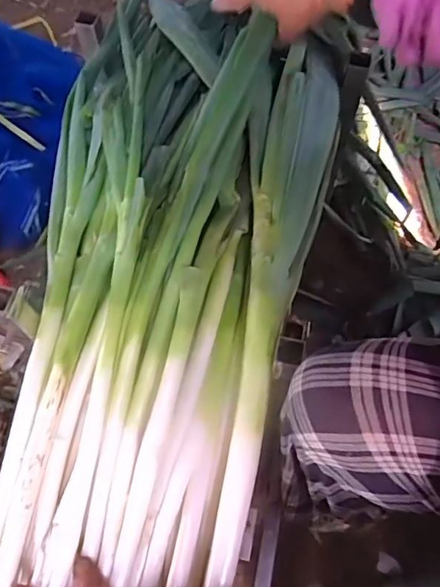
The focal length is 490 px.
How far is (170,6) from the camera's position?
1.846ft

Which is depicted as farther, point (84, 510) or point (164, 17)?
point (164, 17)

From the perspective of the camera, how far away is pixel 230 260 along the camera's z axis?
0.518 metres

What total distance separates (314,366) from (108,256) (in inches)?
9.77

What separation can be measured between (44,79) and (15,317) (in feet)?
2.533

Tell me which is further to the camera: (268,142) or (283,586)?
(283,586)

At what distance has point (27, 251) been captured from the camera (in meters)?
0.972

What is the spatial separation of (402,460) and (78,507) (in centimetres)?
30.3

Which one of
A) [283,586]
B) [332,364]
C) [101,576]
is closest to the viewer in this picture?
[332,364]

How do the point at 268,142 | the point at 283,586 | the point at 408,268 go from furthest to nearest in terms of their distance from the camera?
the point at 408,268, the point at 283,586, the point at 268,142

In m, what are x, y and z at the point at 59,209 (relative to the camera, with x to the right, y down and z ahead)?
(-0.177, -0.095, 0.549)

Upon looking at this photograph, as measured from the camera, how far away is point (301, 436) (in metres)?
0.384

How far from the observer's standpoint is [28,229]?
977mm

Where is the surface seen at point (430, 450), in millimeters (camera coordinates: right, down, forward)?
(147, 109, 339)

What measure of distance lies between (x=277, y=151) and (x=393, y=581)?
63.6 centimetres

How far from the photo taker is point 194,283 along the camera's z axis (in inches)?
18.84

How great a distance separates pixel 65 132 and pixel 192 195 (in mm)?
194

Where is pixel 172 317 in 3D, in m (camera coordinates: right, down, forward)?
(-0.045, 0.022, 0.475)

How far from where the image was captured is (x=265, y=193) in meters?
0.509

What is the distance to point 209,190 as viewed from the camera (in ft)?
1.594

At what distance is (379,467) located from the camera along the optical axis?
0.349 metres

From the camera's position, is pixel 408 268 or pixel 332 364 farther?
pixel 408 268

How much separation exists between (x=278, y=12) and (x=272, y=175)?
0.163m
